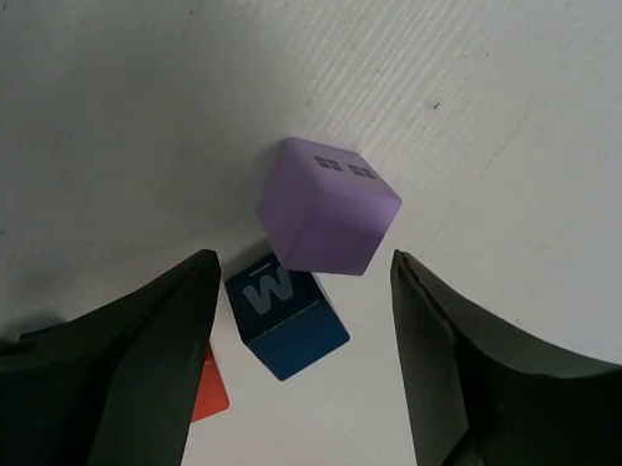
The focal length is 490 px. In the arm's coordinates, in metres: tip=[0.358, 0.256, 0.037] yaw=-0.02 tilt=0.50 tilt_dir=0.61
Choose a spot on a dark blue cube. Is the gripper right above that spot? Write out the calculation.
Dark blue cube: at (289, 324)
Spot straight below the gripper: (303, 261)
Offset right in the image ≈ -0.007 m
Offset up in the image ≈ -0.020 m
Image right, in the arm's axes = (cos(yaw), sin(yaw)) = (cos(-0.02), sin(-0.02)) = (1.000, -0.020)
Image up, in the arm's axes = (-sin(yaw), cos(yaw)) = (0.020, 1.000)
Move = offset right · image right + offset up · image up = -0.007 · (1.000, -0.020) + (-0.020) · (0.020, 1.000) = (-0.007, -0.020) m
Target = tip + move = (0.358, 0.256) + (-0.007, -0.020) = (0.351, 0.236) m
Distance to move = √((-0.007)² + (-0.020)²) = 0.021 m
Lined up (within 0.02 m)? 0.021 ≥ 0.02, so no
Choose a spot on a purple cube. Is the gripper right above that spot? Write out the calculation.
Purple cube: at (328, 208)
Spot straight below the gripper: (303, 261)
Offset right in the image ≈ 0.005 m
Offset up in the image ≈ 0.023 m
Image right, in the arm's axes = (cos(yaw), sin(yaw)) = (cos(-0.02), sin(-0.02)) = (1.000, -0.020)
Image up, in the arm's axes = (-sin(yaw), cos(yaw)) = (0.020, 1.000)
Move = offset right · image right + offset up · image up = 0.005 · (1.000, -0.020) + 0.023 · (0.020, 1.000) = (0.005, 0.023) m
Target = tip + move = (0.358, 0.256) + (0.005, 0.023) = (0.363, 0.279) m
Distance to move = √(0.005² + 0.023²) = 0.024 m
Lined up (within 0.02 m)? 0.024 ≥ 0.02, so no
